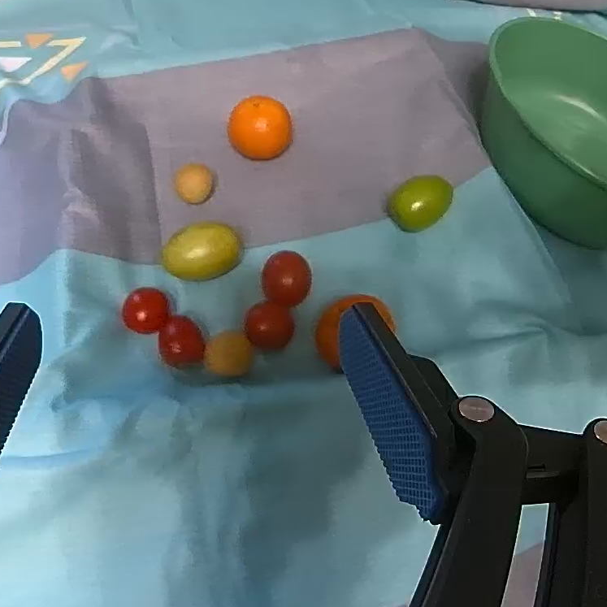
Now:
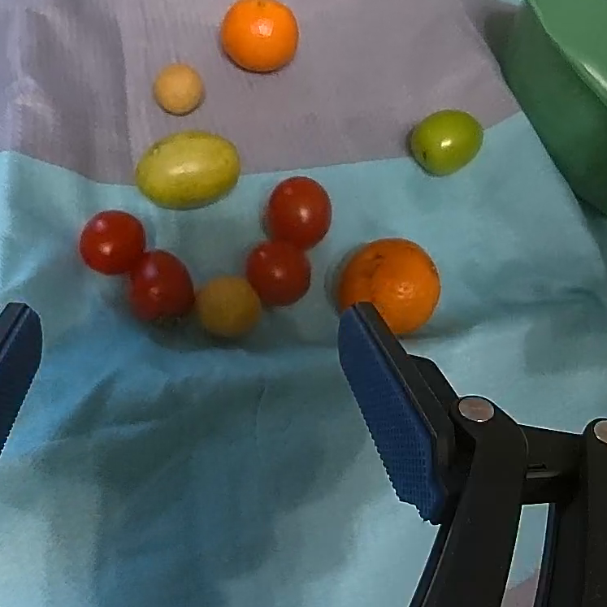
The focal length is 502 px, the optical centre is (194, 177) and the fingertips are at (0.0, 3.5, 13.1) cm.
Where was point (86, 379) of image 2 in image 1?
[121, 412]
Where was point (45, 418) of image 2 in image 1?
[93, 440]
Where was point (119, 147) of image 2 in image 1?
[150, 234]
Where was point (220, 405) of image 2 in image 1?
[219, 425]
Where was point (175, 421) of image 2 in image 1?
[185, 438]
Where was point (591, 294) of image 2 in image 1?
[551, 325]
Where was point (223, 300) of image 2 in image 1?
[226, 349]
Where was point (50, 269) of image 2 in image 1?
[101, 332]
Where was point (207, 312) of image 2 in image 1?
[214, 358]
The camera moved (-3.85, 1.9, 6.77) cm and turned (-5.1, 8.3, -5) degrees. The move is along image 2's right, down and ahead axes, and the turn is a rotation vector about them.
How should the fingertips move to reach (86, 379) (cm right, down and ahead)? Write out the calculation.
Match in image 1: (121, 412)
Lens distortion: large, but it mostly cancels out here
Without the rotation = (121, 412) rotated by (5.1, -8.3, 5) degrees = (30, 356)
Parallax in x = 30 - 86 = -56 px
Pixels from centre = 30 - 194 = -164 px
Depth = (focal length · move right - pixels from centre · move ahead) / parallax = (502 · (-3.85) - (-164) · 6.77) / (-56) = (-1932.7 - (-1110.28)) / (-56) = -822.42 / (-56) = 14.7 cm
Right of the camera ≈ -3.4 cm
Down from the camera ≈ 6.3 cm
Offset = (right, down, depth) - fingertips = (-3.4, 6.3, 14.7) - (0.0, 3.5, 13.1) = (-3.4, 2.8, 1.6) cm
Between the fingers? no
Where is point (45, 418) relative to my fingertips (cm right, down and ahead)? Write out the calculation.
Match in image 1: (93, 440)
Lens distortion: large, but it mostly cancels out here
Without the rotation = (93, 440) rotated by (5.1, -8.3, 5) degrees = (-1, 383)
Parallax in x = -1 - 45 = -46 px
Pixels from centre = -1 - 194 = -195 px
Depth = (focal length · move right - pixels from centre · move ahead) / parallax = (502 · (-3.85) - (-195) · 6.77) / (-46) = (-1932.7 - (-1320.15)) / (-46) = -612.55 / (-46) = 13.3 cm
Right of the camera ≈ -4.5 cm
Down from the camera ≈ 7.2 cm
Offset = (right, down, depth) - fingertips = (-4.5, 7.2, 13.3) - (0.0, 3.5, 13.1) = (-4.5, 3.7, 0.2) cm
Between the fingers? no
